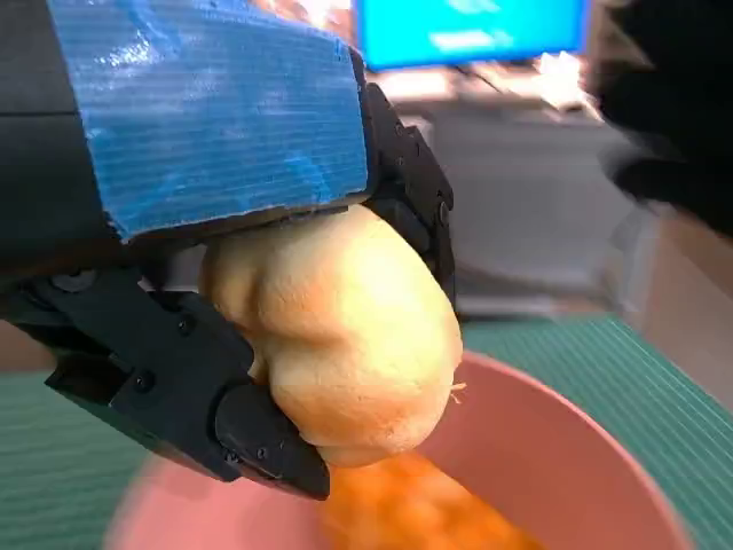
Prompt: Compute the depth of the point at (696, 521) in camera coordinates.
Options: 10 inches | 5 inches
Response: 10 inches

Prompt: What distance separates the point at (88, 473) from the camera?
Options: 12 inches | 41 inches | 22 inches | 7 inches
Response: 12 inches

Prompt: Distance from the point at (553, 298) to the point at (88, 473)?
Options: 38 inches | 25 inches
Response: 38 inches

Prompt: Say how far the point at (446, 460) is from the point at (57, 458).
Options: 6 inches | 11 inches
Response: 11 inches

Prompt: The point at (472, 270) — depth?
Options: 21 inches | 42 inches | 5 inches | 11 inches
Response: 42 inches

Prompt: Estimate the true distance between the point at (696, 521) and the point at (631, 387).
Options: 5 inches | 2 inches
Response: 5 inches

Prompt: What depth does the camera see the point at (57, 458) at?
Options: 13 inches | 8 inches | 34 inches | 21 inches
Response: 13 inches

